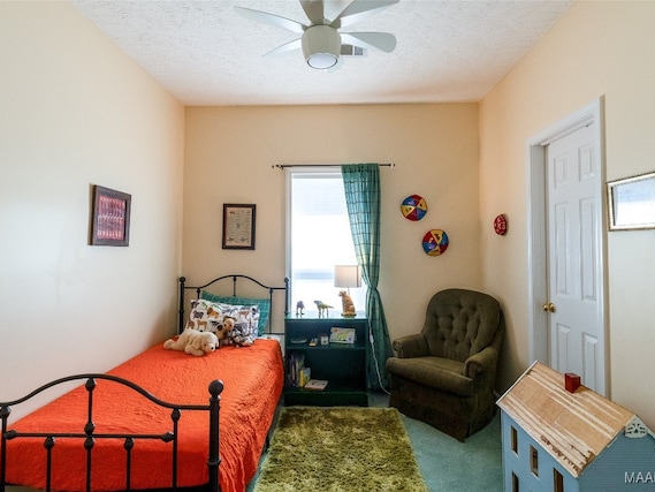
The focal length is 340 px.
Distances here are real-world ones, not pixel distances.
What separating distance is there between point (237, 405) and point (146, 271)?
5.49 feet

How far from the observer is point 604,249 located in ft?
6.00

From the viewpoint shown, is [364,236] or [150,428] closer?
[150,428]

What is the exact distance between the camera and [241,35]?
2406 millimetres

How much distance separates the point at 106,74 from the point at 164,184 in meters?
1.03

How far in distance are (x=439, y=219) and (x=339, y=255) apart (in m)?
1.09

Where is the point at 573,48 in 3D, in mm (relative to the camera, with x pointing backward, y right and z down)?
(-2087, 1509, -1206)

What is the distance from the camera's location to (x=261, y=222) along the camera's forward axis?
11.7ft

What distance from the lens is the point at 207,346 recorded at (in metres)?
2.70

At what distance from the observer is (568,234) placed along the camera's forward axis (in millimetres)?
2316

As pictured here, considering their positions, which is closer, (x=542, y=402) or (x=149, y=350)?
(x=542, y=402)

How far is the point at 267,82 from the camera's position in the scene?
3085 millimetres

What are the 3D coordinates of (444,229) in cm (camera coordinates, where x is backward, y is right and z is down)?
(-348, 120, -16)

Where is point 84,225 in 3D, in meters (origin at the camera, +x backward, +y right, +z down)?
(-2.26, -1.59, -0.14)

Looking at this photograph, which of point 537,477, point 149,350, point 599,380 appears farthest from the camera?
point 149,350

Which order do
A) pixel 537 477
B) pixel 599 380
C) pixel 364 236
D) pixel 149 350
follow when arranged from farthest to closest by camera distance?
pixel 364 236 > pixel 149 350 > pixel 599 380 > pixel 537 477

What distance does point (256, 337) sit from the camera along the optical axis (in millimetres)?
3168

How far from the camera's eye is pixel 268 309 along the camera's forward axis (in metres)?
3.41

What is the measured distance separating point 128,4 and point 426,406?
136 inches

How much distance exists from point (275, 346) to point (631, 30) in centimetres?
308

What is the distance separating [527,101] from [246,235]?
2.74m

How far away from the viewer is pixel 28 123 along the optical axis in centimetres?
183

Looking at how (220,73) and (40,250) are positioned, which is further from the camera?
(220,73)
